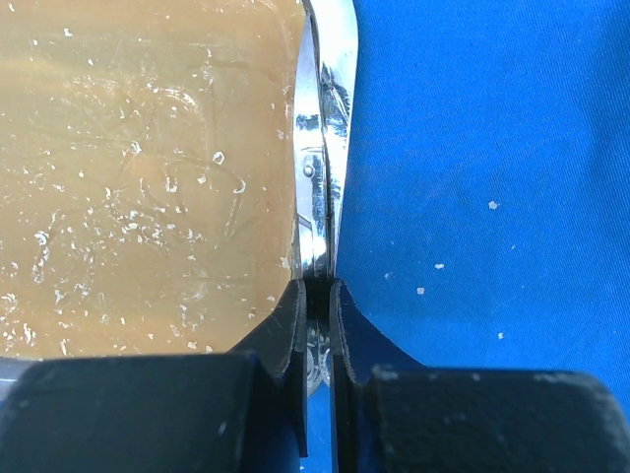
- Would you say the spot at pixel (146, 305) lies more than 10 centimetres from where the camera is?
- Yes.
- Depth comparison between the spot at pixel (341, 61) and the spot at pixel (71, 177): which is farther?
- The spot at pixel (71, 177).
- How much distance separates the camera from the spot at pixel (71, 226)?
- 15 centimetres.
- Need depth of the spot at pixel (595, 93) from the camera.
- 13 centimetres.
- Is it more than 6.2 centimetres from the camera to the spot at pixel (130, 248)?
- Yes.
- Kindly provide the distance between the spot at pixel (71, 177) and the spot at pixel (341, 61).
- 11 centimetres.
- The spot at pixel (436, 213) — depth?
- 15 centimetres.
